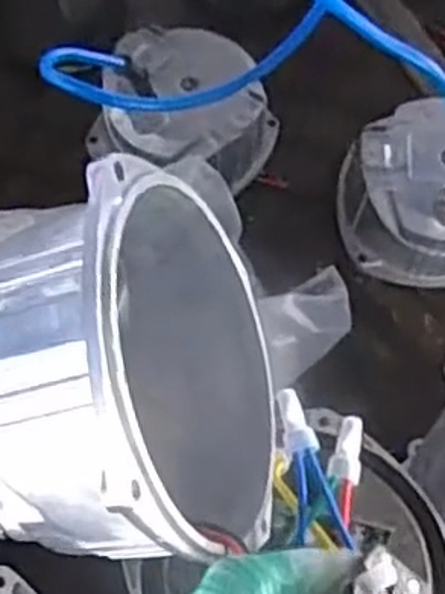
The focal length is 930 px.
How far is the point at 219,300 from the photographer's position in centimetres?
37.7

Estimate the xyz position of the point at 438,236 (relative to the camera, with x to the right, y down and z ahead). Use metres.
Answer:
(0.152, -0.041, 0.685)

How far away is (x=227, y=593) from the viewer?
27.5cm

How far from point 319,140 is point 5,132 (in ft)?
0.876

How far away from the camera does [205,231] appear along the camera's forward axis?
1.178 ft

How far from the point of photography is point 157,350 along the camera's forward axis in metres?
0.387

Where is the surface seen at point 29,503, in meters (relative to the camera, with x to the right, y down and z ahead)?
(-0.062, 0.067, 0.292)

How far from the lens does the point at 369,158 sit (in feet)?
2.275

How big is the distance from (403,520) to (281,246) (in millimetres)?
355

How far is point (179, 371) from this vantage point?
388 mm

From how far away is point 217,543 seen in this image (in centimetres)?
30.3

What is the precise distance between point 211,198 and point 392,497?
0.298 m

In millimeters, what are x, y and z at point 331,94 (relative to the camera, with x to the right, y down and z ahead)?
(90, -168, 819)

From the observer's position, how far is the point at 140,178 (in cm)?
30.9

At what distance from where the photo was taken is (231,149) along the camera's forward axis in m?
0.716

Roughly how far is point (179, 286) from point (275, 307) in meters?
0.216
